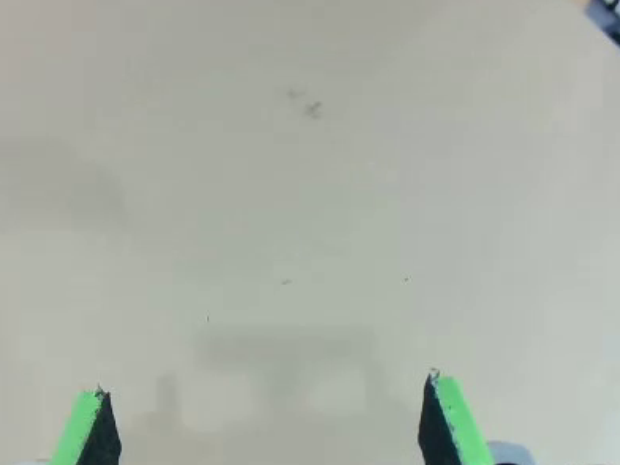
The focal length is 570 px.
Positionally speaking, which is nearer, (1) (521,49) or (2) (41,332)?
(2) (41,332)

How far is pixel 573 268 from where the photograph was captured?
0.298m

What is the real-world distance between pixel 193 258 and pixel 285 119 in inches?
3.09

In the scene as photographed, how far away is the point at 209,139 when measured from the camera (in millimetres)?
258

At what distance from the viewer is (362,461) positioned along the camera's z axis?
25.6 centimetres

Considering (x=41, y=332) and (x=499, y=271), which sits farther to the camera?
(x=499, y=271)

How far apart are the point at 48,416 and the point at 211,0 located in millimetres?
212

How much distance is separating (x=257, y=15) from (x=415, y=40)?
85 millimetres

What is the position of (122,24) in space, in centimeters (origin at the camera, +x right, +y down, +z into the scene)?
(-8.9, -10.1, 25.5)

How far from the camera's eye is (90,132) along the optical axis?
9.65 inches

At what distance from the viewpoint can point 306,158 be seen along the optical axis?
26.8cm

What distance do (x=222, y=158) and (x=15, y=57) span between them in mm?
113

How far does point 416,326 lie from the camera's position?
27.1 cm

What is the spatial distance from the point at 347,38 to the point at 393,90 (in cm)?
3.5

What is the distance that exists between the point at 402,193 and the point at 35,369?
0.189 m

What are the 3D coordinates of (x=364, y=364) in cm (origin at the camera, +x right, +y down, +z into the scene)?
(2.6, 6.1, 26.2)

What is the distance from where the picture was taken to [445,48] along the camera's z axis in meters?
0.297

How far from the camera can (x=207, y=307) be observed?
24.8cm

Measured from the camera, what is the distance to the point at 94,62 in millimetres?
249

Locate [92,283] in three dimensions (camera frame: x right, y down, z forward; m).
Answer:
(-0.094, 0.023, 0.237)
